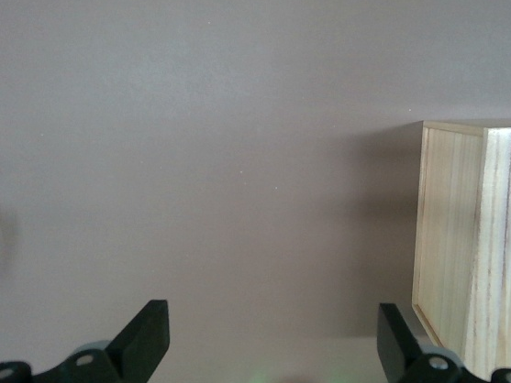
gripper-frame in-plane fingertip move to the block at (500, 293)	26.0 centimeters to the right and 8.9 centimeters down
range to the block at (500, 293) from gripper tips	38.0 centimeters
